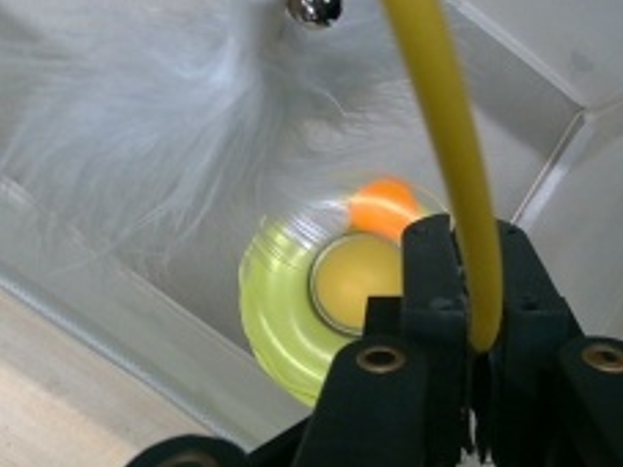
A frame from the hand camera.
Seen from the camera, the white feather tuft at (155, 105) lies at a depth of 38 cm.
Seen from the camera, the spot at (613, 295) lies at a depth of 23 cm.
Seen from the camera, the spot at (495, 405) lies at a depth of 8 cm.
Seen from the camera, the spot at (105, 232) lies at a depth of 38 cm.
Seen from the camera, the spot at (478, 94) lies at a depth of 39 cm.
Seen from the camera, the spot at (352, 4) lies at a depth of 38 cm.
